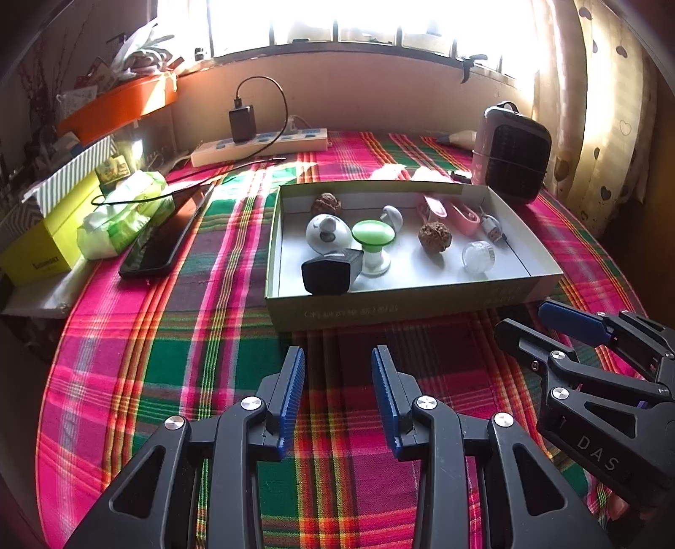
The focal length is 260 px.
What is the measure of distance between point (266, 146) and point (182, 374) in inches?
14.83

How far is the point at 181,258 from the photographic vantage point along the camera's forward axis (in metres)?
0.22

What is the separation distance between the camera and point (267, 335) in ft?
0.55

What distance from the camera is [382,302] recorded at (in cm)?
15.3

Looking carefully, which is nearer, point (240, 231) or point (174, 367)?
point (174, 367)

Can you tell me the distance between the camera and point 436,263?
0.21m

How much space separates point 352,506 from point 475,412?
0.09 meters

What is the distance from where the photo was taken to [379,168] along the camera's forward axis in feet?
1.15

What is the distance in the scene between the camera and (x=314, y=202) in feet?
0.78

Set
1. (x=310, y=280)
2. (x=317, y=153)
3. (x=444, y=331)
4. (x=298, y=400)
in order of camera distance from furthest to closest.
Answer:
(x=317, y=153) → (x=444, y=331) → (x=310, y=280) → (x=298, y=400)

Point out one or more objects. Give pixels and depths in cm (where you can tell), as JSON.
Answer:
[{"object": "small white hook", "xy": [392, 218], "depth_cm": 22.2}, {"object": "clear small jar", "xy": [478, 256]}, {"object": "phone", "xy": [165, 239], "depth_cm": 23.3}, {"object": "tissue pack", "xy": [122, 216], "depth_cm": 22.1}, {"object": "white round gadget", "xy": [327, 230], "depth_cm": 20.8}, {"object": "green-topped white knob", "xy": [373, 237], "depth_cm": 18.5}]

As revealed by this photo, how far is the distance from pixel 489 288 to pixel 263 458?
0.16 metres

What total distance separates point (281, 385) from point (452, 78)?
0.68m

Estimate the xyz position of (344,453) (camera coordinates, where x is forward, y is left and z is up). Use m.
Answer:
(0.119, -0.004, -0.089)

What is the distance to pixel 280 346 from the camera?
0.16 meters

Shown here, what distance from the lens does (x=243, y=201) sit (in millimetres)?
288

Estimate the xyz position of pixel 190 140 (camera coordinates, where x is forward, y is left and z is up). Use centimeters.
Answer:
(47.9, 35.2, 35.0)

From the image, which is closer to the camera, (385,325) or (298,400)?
(298,400)
